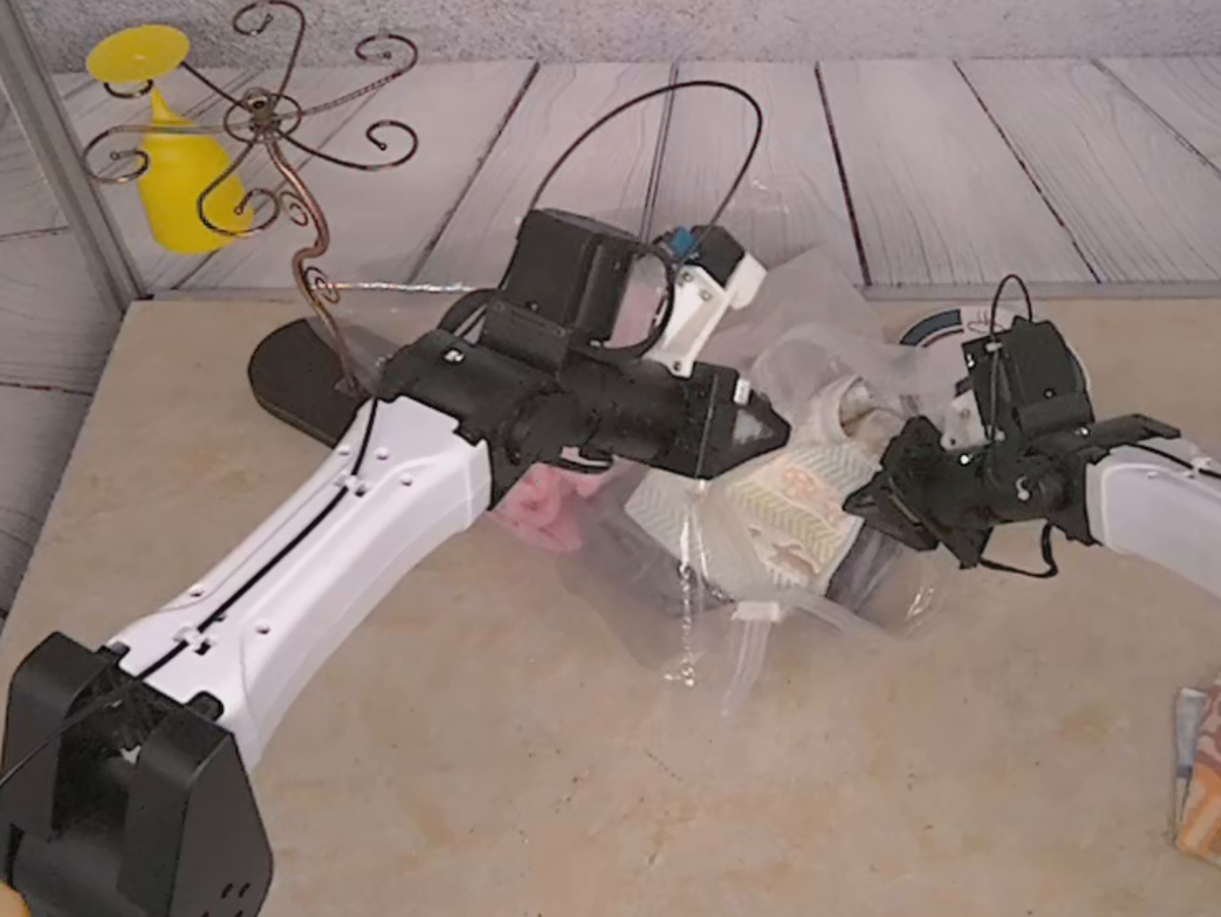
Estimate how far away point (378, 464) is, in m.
0.558
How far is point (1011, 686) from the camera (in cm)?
96.3
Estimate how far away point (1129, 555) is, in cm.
69.0
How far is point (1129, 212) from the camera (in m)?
1.213
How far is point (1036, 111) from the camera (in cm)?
112.1
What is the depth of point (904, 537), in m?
0.898
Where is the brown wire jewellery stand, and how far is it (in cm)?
(252, 192), 85.7 cm
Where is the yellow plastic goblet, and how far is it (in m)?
(196, 194), 0.850 m
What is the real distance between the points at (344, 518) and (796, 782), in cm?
50.5
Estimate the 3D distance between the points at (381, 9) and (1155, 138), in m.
0.701
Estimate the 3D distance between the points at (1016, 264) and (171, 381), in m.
0.827
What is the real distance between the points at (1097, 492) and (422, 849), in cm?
52.7
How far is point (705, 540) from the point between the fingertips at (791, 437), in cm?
9.6
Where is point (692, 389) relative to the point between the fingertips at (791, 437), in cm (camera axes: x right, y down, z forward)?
-6.5, -3.1, -7.4
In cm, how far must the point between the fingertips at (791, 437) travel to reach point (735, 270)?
11.8
